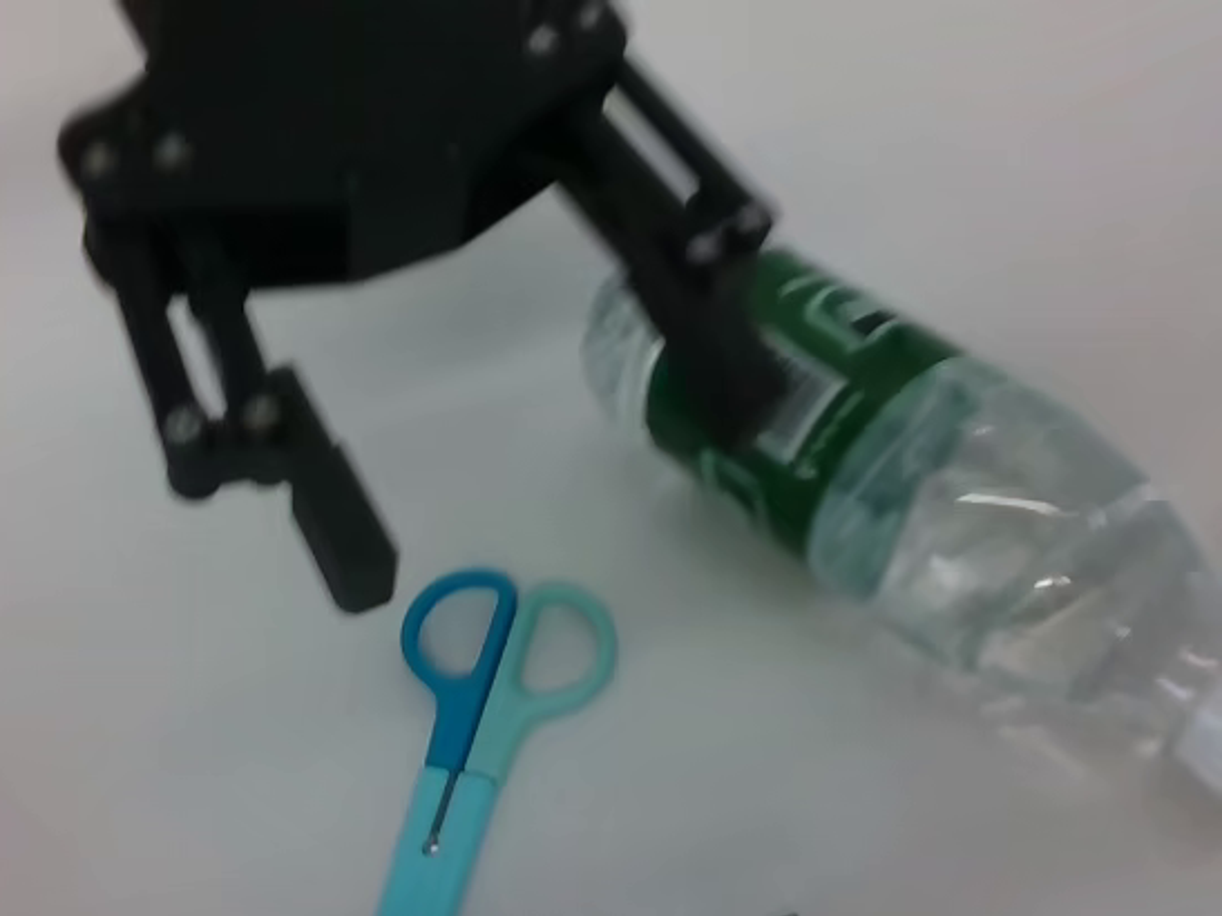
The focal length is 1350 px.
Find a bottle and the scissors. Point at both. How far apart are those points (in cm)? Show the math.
Bottle: at (937, 490), depth: about 27.3 cm
Scissors: at (490, 709), depth: about 31.8 cm
Gap across the image: about 10.4 cm
Depth gap = 31.8 - 27.3 = 4.5 cm
Straight-line distance = sqrt(gap across the image^2 + depth gap^2) = sqrt(10.4^2 + 4.5^2) = 11.3 cm
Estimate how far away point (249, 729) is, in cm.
33.4
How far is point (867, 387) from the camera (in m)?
0.284
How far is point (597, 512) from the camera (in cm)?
35.1
